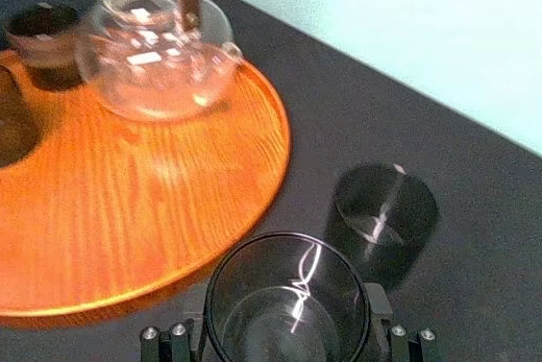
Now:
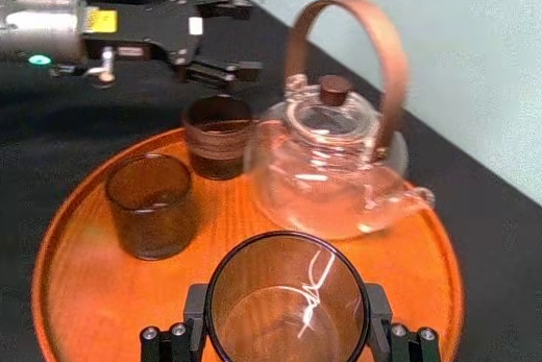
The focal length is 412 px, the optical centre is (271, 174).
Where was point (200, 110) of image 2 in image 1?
[24, 22]
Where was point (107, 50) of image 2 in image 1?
out of view
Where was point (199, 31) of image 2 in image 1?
out of view
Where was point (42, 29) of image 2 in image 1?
out of view
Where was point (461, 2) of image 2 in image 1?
out of view
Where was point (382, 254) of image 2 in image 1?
[225, 125]
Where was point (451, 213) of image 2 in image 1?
[289, 83]
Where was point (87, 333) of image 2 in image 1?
out of view
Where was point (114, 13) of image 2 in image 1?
out of view
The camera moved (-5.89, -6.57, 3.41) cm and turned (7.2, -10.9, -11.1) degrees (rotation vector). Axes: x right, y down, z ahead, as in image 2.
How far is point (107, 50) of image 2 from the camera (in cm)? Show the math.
Match in image 1: out of view, so can't triangulate
Estimated depth ~ 34.7 cm
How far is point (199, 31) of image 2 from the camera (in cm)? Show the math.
Match in image 1: out of view, so can't triangulate
Estimated depth ~ 36.0 cm
